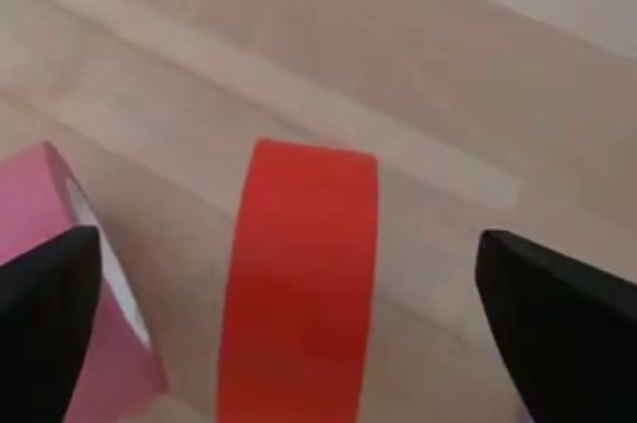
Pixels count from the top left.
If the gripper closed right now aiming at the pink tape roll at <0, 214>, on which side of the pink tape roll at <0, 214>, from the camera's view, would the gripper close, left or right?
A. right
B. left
A. right
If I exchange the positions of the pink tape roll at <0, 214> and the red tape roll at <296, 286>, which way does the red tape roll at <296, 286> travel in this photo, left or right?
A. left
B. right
A. left
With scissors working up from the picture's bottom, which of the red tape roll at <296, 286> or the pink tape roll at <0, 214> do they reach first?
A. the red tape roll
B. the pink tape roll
A. the red tape roll
